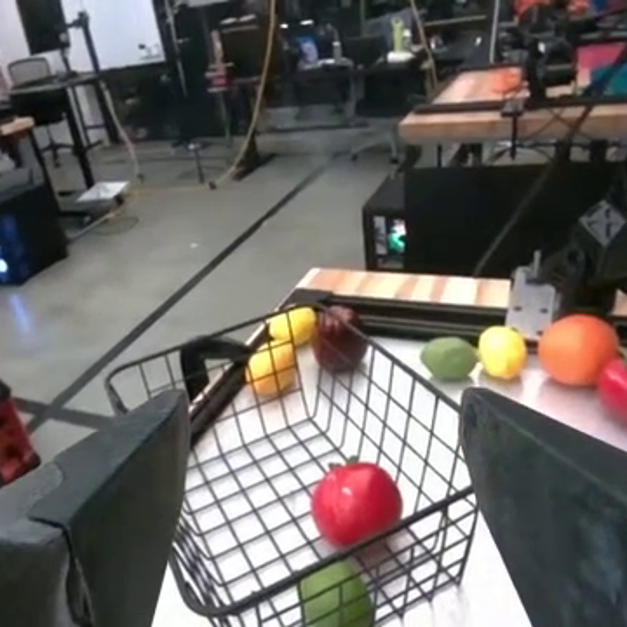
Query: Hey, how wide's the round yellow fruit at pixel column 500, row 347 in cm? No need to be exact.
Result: Approx. 5 centimetres
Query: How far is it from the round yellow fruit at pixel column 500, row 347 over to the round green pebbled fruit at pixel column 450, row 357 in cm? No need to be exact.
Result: Approx. 5 centimetres
